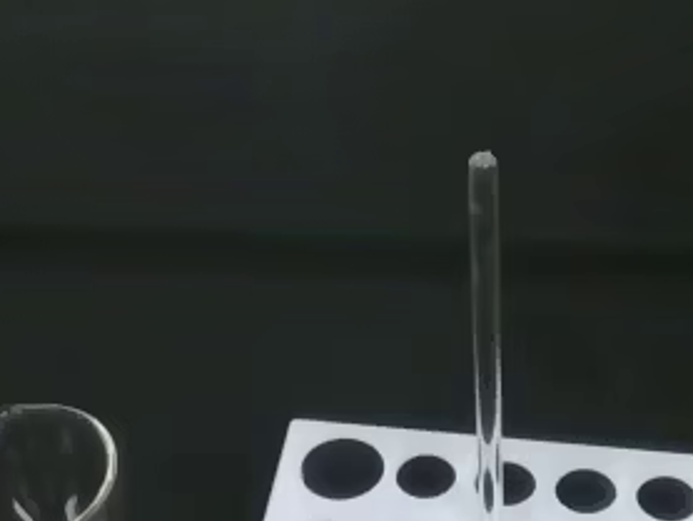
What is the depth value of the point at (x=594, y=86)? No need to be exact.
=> 34 inches
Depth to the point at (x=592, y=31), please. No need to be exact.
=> 35 inches
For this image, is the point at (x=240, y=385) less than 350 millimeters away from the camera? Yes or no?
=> No
